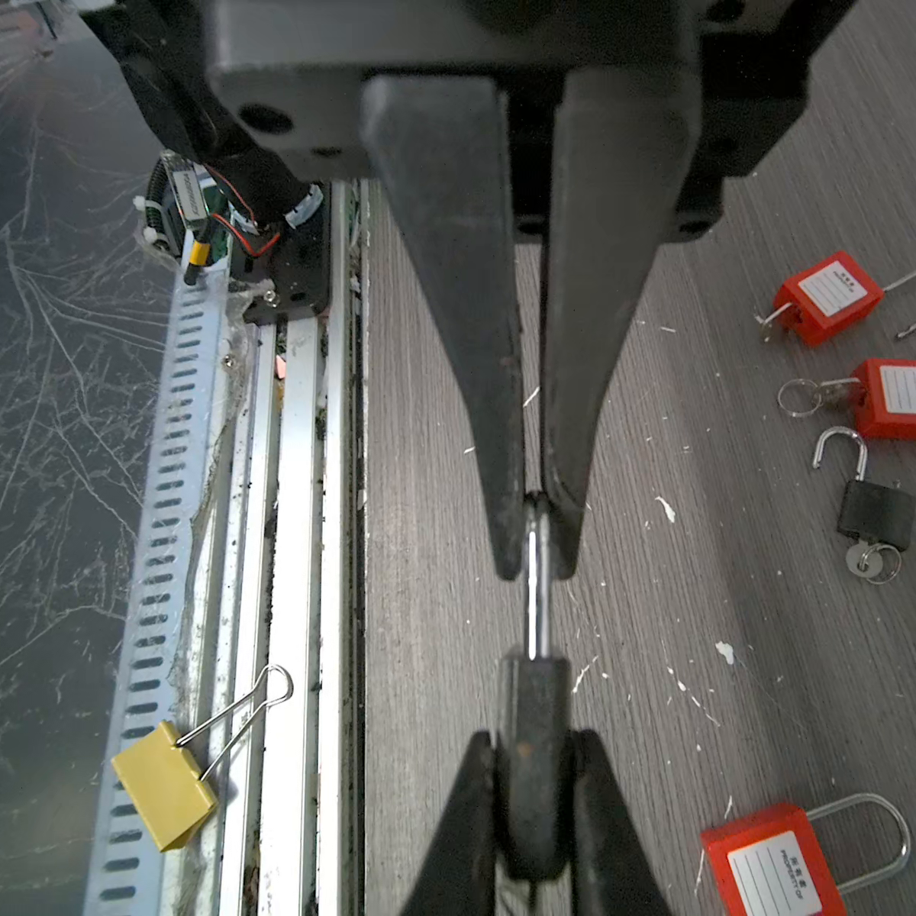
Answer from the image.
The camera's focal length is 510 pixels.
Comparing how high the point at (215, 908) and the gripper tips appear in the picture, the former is lower.
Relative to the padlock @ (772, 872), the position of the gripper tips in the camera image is higher.
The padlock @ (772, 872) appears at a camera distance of 8 in.
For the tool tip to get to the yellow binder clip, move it 7 in left, 6 in down and 4 in forward.
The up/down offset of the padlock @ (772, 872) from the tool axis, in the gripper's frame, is 6 in down.
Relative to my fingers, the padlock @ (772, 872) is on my right.
